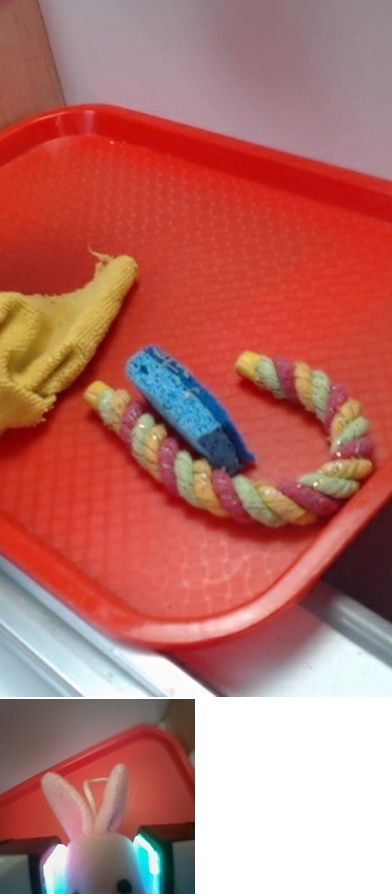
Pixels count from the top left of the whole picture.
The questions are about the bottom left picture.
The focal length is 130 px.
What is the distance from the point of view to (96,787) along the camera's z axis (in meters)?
0.231

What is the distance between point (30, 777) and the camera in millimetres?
253

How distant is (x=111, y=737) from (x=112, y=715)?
4.0 centimetres

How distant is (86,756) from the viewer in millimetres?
234

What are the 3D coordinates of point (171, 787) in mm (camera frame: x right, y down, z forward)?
(119, -14, 210)

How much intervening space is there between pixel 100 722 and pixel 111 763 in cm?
6.7

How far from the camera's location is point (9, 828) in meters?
0.248

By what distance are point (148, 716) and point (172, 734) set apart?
0.048 metres

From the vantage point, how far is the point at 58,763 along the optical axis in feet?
0.803

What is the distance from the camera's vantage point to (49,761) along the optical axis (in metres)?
0.234

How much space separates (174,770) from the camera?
8.37 inches

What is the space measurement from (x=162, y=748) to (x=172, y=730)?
33mm

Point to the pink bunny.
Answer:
(99, 861)

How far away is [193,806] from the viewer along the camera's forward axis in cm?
20.1

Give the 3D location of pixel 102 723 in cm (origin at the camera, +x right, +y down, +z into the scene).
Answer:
(0.8, -11.1, 20.0)

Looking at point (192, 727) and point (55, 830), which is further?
point (55, 830)

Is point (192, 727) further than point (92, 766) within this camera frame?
No
